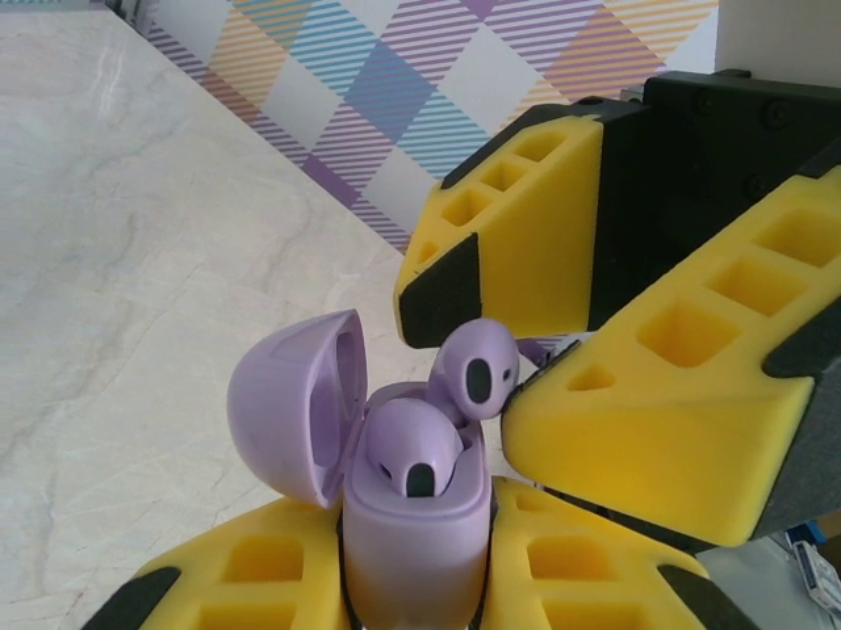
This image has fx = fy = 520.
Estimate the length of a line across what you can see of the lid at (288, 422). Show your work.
Real span ≈ 2.7 cm
Edge pixels: (269, 484), (323, 315)
Apparent span = √((323 − 269)² + (484 − 315)²) = 177 px
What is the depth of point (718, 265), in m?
0.077
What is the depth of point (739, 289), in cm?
7.8
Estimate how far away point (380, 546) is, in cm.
6.2
